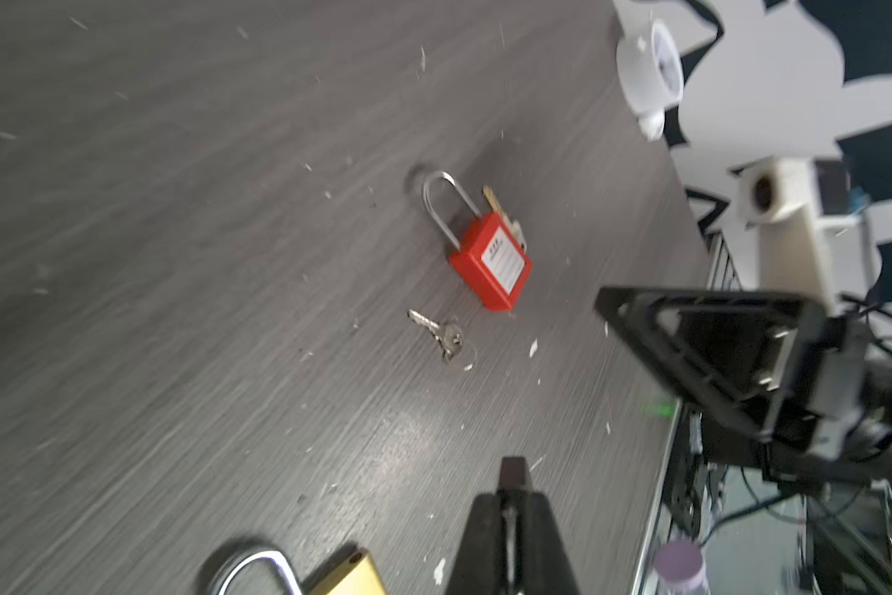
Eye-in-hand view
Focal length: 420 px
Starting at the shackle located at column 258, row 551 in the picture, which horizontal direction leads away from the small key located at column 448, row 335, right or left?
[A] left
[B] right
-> [A]
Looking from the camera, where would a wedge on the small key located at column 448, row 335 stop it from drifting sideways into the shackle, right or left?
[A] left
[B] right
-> [A]
